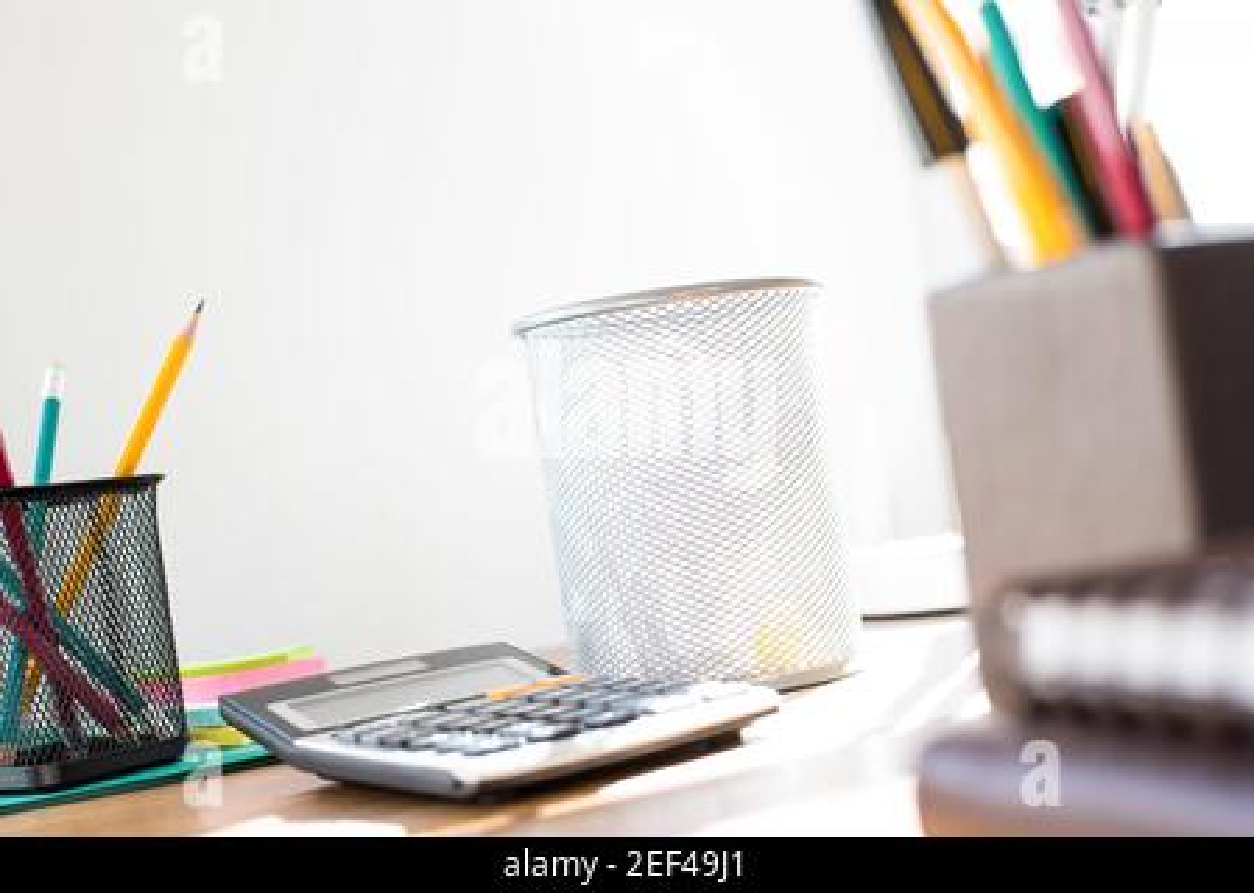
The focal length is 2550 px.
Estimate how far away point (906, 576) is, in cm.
114.1
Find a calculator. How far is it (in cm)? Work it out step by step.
Location: (484, 718)
Edge pixels: (233, 724), (775, 707)
Span in the image = √((775 − 233)² + (724 − 707)²) = 542 px
Physical span ≈ 18.3 cm
Distance from the camera = focal length × physical span ÷ span in the image = 2550 × 18.3 ÷ 542 = 86.1 cm
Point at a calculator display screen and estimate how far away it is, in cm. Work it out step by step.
Location: (403, 693)
Edge pixels: (280, 715), (540, 671)
Span in the image = √((540 − 280)² + (715 − 671)²) = 264 px
Physical span ≈ 9.8 cm
Distance from the camera = focal length × physical span ÷ span in the image = 2550 × 9.8 ÷ 264 = 94.7 cm
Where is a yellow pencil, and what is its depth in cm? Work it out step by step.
Location: (121, 470)
Edge pixels: (23, 701), (202, 302)
Span in the image = √((202 − 23)² + (701 − 302)²) = 437 px
Physical span ≈ 16.3 cm
Distance from the camera = focal length × physical span ÷ span in the image = 2550 × 16.3 ÷ 437 = 95.1 cm
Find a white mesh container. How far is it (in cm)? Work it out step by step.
Location: (691, 484)
Edge pixels: (646, 294), (738, 676)
Span in the image = √((738 − 646)² + (676 − 294)²) = 393 px
Physical span ≈ 14.9 cm
Distance from the camera = focal length × physical span ÷ span in the image = 2550 × 14.9 ÷ 393 = 96.7 cm
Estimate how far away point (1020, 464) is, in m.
0.69
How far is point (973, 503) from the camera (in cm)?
71.1
